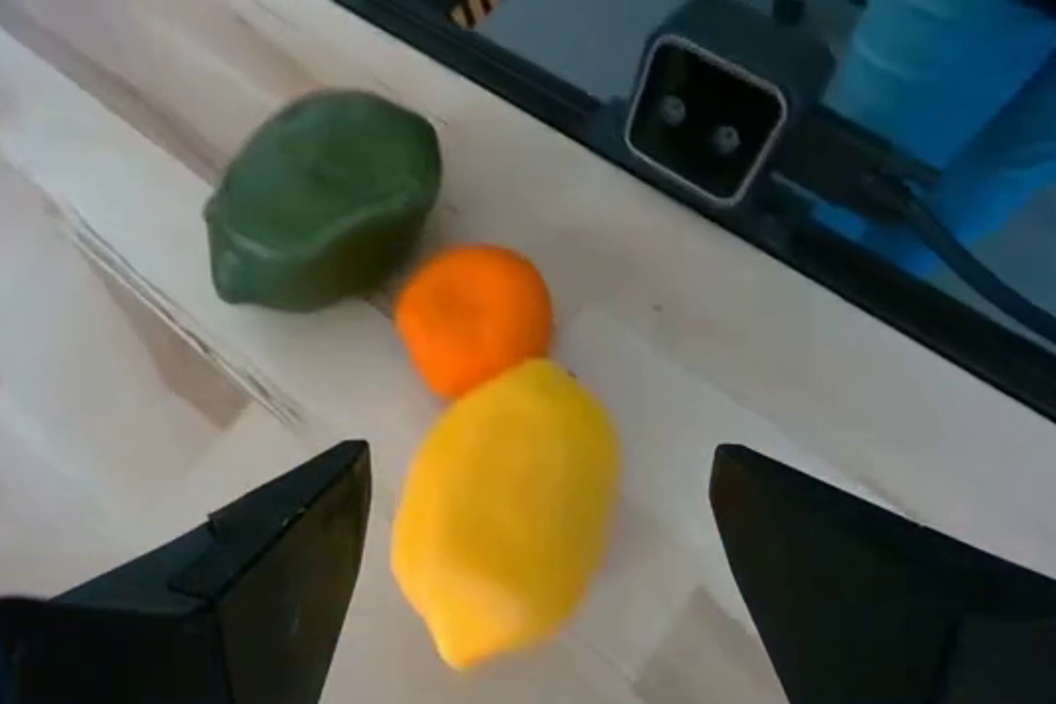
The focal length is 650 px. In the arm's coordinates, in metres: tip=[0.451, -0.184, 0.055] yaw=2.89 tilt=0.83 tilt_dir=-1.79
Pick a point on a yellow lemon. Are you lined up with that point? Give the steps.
Yellow lemon: at (503, 504)
Spot straight below the gripper: (551, 504)
Error right in the picture ≈ -0.009 m
Error up in the picture ≈ 0.000 m
Picture right, in the arm's axes = (cos(yaw), sin(yaw)) = (cos(2.89), sin(2.89)) = (-0.969, 0.249)
Picture up, in the arm's axes = (-sin(yaw), cos(yaw)) = (-0.249, -0.969)
Move = error right × picture right + error up × picture up = -0.009 × (-0.969, 0.249) + 0.000 × (-0.249, -0.969) = (0.009, -0.002) m
Goal = tip + move = (0.451, -0.184) + (0.009, -0.002) = (0.460, -0.186) m
Distance to move = √(0.009² + (-0.002)²) = 0.009 m
Lined up (within 0.02 m)? 0.009 < 0.02, so yes
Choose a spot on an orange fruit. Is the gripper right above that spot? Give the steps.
Orange fruit: at (475, 316)
Spot straight below the gripper: (551, 504)
Error right in the picture ≈ -0.017 m
Error up in the picture ≈ 0.053 m
Picture right, in the arm's axes = (cos(yaw), sin(yaw)) = (cos(2.89), sin(2.89)) = (-0.969, 0.249)
Picture up, in the arm's axes = (-sin(yaw), cos(yaw)) = (-0.249, -0.969)
Move = error right × picture right + error up × picture up = -0.017 × (-0.969, 0.249) + 0.053 × (-0.249, -0.969) = (0.003, -0.056) m
Goal = tip + move = (0.451, -0.184) + (0.003, -0.056) = (0.454, -0.240) m
Distance to move = √(0.003² + (-0.056)²) = 0.056 m
Lined up (within 0.02 m)? 0.056 ≥ 0.02, so no
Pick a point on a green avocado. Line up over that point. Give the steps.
Green avocado: at (328, 199)
Spot straight below the gripper: (551, 504)
Error right in the picture ≈ -0.053 m
Error up in the picture ≈ 0.077 m
Picture right, in the arm's axes = (cos(yaw), sin(yaw)) = (cos(2.89), sin(2.89)) = (-0.969, 0.249)
Picture up, in the arm's axes = (-sin(yaw), cos(yaw)) = (-0.249, -0.969)
Move = error right × picture right + error up × picture up = -0.053 × (-0.969, 0.249) + 0.077 × (-0.249, -0.969) = (0.032, -0.088) m
Goal = tip + move = (0.451, -0.184) + (0.032, -0.088) = (0.483, -0.272) m
Distance to move = √(0.032² + (-0.088)²) = 0.094 m
Lined up before moving (within 0.02 m)? 0.094 ≥ 0.02, so no
